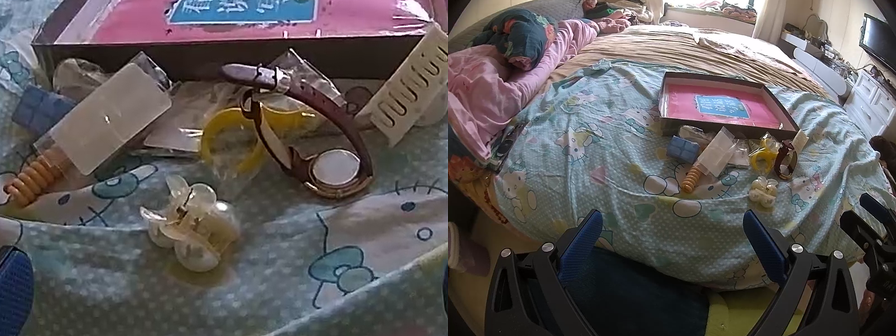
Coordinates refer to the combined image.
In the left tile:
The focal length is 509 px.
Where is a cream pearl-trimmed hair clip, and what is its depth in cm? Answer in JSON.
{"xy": [194, 223], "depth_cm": 23.7}
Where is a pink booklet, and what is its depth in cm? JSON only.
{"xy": [268, 0], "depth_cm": 41.6}
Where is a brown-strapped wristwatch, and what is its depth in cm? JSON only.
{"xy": [310, 141], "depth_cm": 29.9}
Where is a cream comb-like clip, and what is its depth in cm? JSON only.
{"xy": [417, 87], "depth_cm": 27.1}
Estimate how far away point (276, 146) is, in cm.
26.5
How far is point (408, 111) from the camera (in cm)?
27.1
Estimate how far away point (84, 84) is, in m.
0.332
